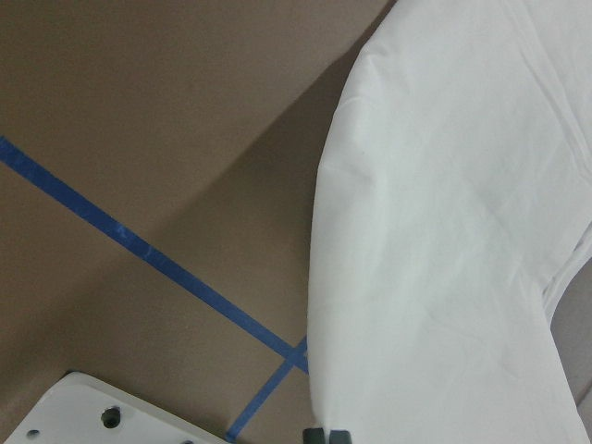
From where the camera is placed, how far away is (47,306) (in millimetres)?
244

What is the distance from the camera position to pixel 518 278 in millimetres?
399

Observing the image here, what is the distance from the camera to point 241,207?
0.914 ft

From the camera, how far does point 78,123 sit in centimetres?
22.9

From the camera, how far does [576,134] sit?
1.279ft

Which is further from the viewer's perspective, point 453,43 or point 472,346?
point 472,346

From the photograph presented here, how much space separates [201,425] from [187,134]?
20.3cm

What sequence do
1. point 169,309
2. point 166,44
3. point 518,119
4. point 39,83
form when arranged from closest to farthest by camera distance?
point 39,83, point 166,44, point 169,309, point 518,119

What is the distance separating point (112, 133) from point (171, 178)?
40 mm

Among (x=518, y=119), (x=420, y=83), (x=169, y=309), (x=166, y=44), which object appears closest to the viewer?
(x=166, y=44)

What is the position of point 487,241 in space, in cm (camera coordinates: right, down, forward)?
(16.4, 1.5, 37.1)

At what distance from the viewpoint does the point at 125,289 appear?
0.851ft

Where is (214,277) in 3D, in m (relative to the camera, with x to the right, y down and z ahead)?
(-0.054, 0.035, 0.283)

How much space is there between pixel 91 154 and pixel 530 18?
336 mm

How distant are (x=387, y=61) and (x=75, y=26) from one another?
188mm

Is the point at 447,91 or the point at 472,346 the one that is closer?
the point at 447,91

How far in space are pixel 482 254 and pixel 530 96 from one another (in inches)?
5.40

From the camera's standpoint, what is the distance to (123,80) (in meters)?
0.233

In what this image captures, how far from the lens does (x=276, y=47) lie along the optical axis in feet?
0.864

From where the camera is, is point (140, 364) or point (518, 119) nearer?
point (140, 364)

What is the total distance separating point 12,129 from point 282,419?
0.875 ft

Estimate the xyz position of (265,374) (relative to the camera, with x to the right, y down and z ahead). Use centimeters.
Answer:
(-2.3, 11.0, 31.8)

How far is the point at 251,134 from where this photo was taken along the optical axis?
270mm
